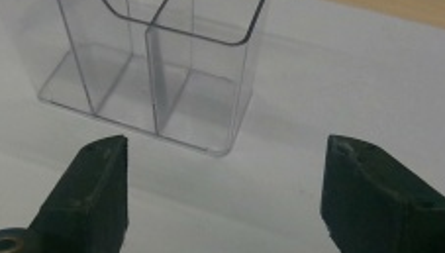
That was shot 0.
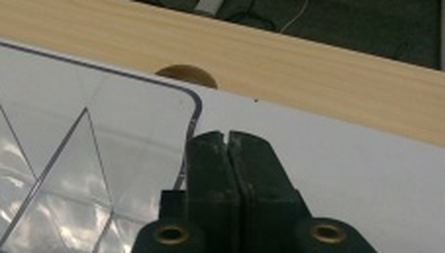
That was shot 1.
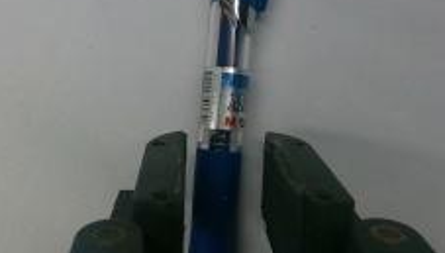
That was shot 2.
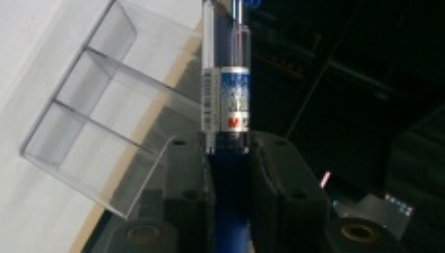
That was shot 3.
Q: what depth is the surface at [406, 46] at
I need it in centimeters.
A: 217.2 cm
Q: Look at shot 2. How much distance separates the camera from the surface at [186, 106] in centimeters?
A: 11.7 cm
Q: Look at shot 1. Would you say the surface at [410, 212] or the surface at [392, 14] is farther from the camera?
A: the surface at [392, 14]
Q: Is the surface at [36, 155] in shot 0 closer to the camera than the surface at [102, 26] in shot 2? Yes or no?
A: no
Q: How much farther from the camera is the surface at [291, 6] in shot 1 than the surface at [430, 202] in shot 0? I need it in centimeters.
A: 132.9 cm
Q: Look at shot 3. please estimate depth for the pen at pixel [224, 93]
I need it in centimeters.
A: 9.0 cm
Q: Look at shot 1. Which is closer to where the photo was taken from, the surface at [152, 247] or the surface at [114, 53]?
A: the surface at [152, 247]
